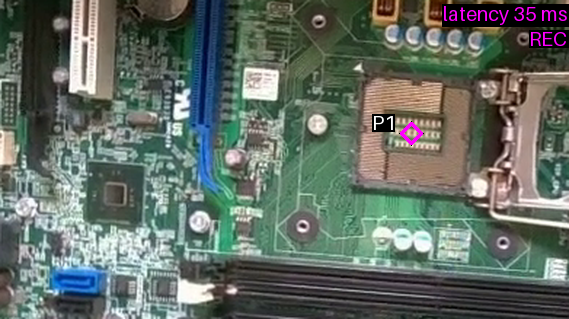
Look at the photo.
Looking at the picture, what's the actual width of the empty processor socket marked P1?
3.9 cm
